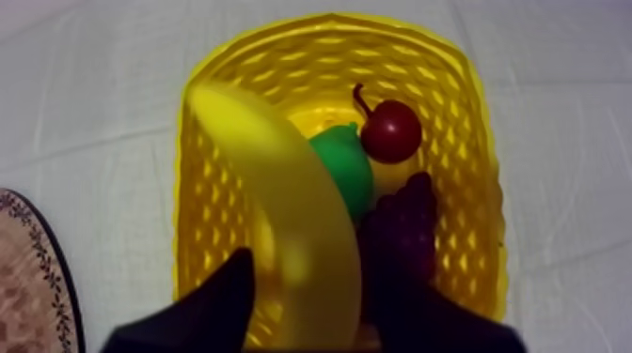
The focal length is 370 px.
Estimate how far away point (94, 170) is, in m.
0.298
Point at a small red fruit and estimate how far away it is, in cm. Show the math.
Position in the image: (390, 130)
Edges: (363, 126), (417, 117)
Span in pixels = √((417 − 363)² + (126 − 117)²) = 55 px
Physical span ≈ 4.0 cm
Distance = focal length × physical span / span in pixels = 370 × 4.0 / 55 = 26.9 cm
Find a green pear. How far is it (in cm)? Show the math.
Position in the image: (343, 164)
Edges: (329, 128), (371, 201)
Span in pixels = √((371 − 329)² + (201 − 128)²) = 84 px
Physical span ≈ 5.7 cm
Distance = focal length × physical span / span in pixels = 370 × 5.7 / 84 = 25.1 cm
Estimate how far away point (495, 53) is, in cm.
31.2
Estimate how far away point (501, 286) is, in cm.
17.1
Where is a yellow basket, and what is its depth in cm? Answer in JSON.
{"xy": [452, 114], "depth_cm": 23.3}
